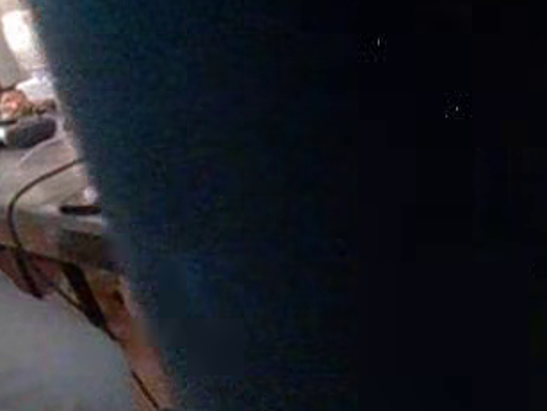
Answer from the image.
How far does the camera sit from the spot at pixel x=275, y=358 (inches)?
2.4 inches

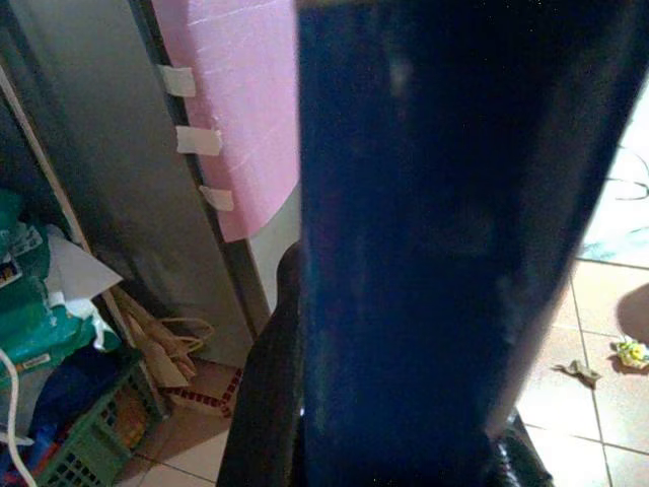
How far does the camera sit from the handle at x=426, y=254 (inches)?
1.9 inches

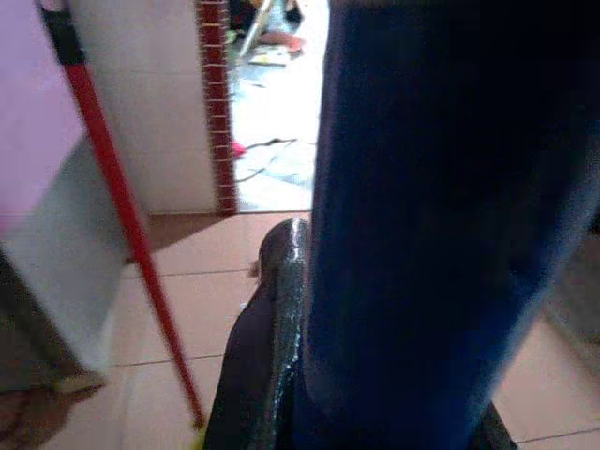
How far does the camera sit from the blue handle at x=431, y=235 (inches)?
1.9 inches

